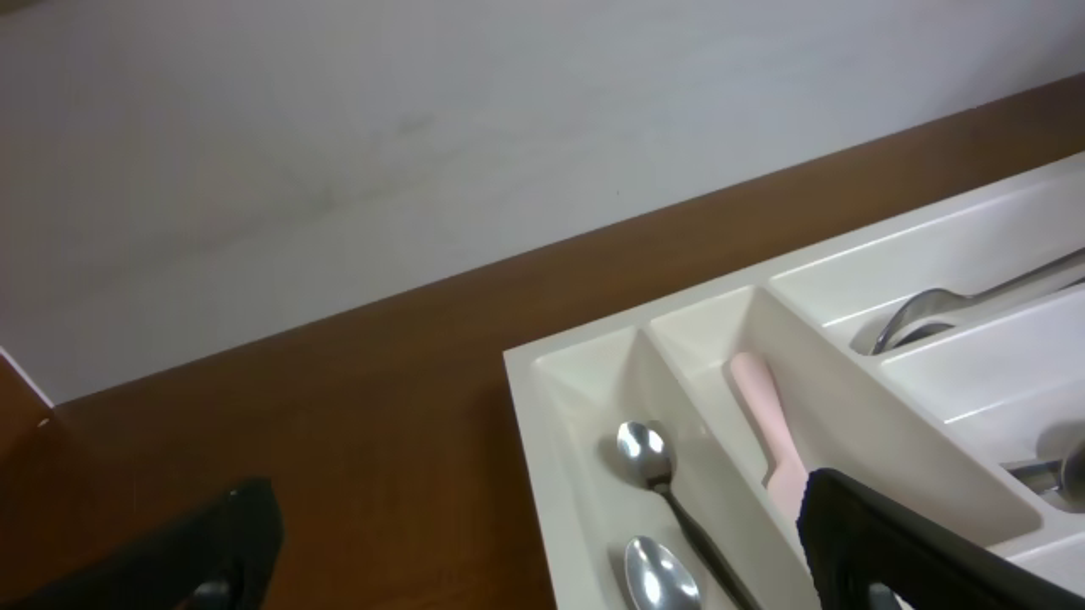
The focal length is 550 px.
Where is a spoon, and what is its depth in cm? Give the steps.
Pixel: (662, 583)
Edges: (626, 572), (689, 572)
Apparent span = 689 − 626 = 63 px
Physical span ≈ 2.8 cm
Depth = focal length × physical span / apparent span = 550 × 2.8 / 63 = 24.4 cm
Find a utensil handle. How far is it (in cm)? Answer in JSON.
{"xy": [695, 532], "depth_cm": 27.1}
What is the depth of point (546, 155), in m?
0.580
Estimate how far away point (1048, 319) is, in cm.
27.3
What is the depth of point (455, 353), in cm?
48.4
